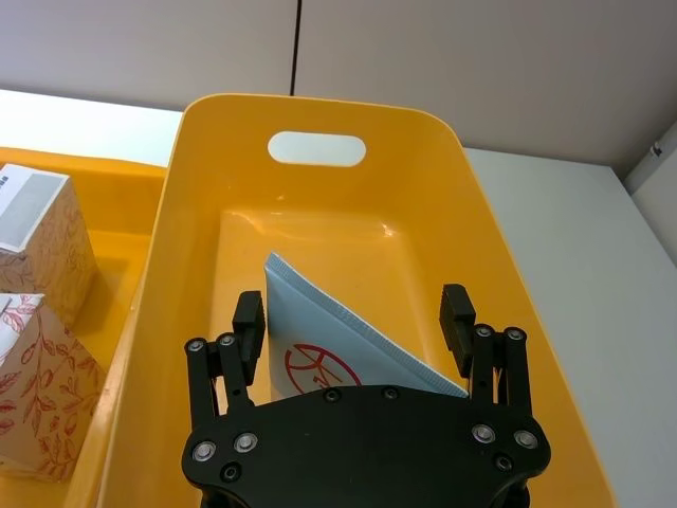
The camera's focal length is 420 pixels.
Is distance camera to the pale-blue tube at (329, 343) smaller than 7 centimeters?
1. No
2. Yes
1
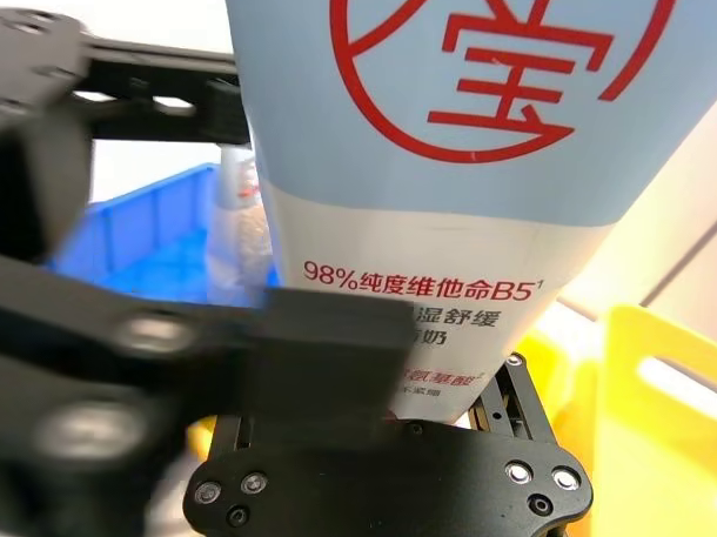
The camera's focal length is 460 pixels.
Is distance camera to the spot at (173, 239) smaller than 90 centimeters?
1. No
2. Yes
2
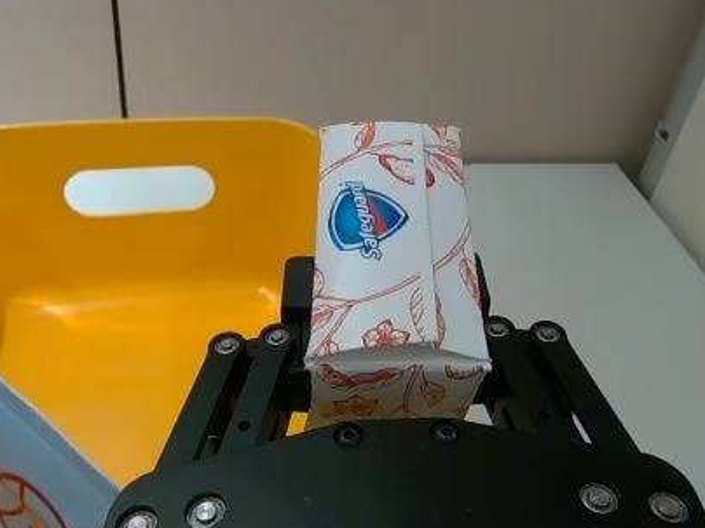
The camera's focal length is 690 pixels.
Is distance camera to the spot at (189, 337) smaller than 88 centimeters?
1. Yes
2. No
1
